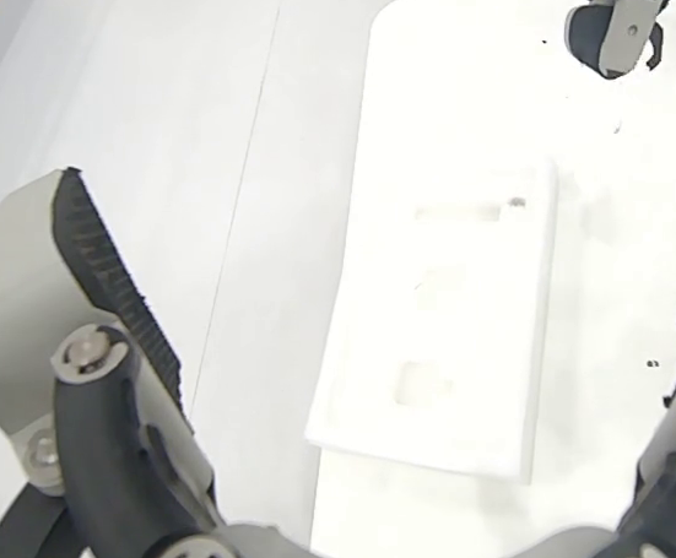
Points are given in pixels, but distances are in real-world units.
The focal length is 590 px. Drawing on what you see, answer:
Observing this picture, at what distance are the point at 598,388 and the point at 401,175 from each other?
11.41 inches

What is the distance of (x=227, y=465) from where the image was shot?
1.338 m

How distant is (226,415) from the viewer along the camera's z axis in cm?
138.4

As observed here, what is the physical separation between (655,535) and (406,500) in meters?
0.495

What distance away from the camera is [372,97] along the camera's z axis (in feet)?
2.430

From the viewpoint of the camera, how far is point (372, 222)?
62.1cm

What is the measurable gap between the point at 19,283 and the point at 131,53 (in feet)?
7.631

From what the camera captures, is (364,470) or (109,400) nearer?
(109,400)

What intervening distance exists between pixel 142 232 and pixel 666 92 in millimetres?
1489

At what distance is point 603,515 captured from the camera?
459mm

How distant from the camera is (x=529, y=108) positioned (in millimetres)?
624

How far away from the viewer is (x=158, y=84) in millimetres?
2002

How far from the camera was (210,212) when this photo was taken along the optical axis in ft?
5.422

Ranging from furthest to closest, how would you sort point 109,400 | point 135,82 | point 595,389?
point 135,82, point 595,389, point 109,400

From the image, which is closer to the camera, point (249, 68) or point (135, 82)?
point (249, 68)

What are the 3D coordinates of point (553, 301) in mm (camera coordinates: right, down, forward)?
(202, 22, 539)

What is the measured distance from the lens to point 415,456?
1.662 feet

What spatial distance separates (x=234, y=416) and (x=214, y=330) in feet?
0.735

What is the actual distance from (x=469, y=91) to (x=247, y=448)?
36.97 inches

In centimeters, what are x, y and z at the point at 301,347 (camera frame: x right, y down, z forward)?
(-7.8, 14.9, 136.0)

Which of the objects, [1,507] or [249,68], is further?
[249,68]

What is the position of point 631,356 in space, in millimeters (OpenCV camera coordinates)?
(251, 69, 488)

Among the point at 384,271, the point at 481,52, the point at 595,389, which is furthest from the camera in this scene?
the point at 481,52
